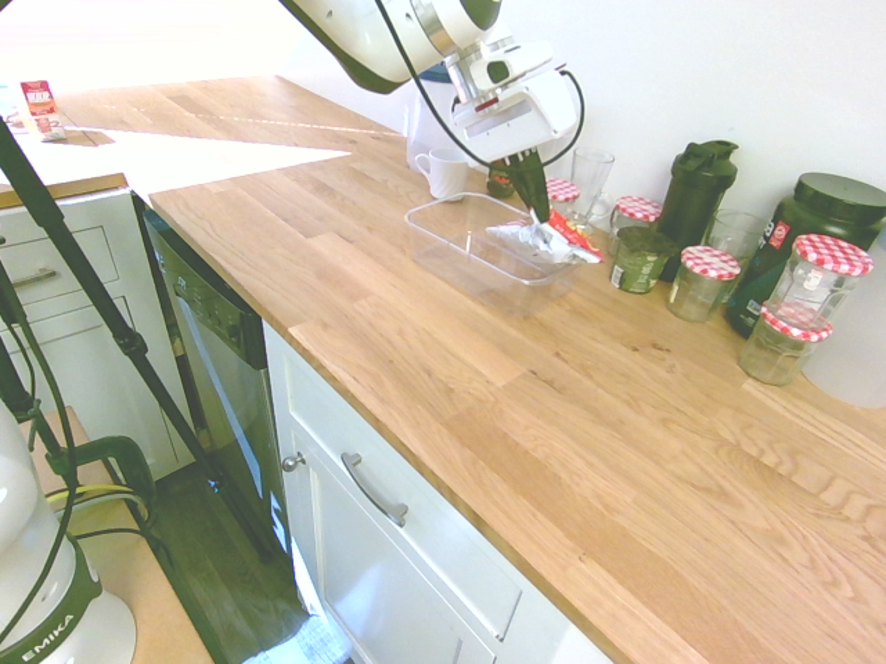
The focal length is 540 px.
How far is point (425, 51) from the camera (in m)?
0.561
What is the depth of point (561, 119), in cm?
59.5
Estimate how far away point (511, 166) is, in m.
0.700
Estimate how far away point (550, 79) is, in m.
0.590
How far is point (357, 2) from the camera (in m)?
0.553
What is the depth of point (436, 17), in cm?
53.0
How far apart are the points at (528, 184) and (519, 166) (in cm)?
2.5
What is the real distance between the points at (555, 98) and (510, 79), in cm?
5.6
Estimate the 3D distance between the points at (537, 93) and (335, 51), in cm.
21.8
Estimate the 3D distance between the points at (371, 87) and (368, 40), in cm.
5.2
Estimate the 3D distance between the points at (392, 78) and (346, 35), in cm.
7.2
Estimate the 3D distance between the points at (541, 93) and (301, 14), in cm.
25.7
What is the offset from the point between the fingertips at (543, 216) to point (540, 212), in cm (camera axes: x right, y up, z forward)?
-0.6, 0.2, -1.4
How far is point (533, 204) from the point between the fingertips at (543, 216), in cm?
2.5
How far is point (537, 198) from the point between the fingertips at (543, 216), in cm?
3.1
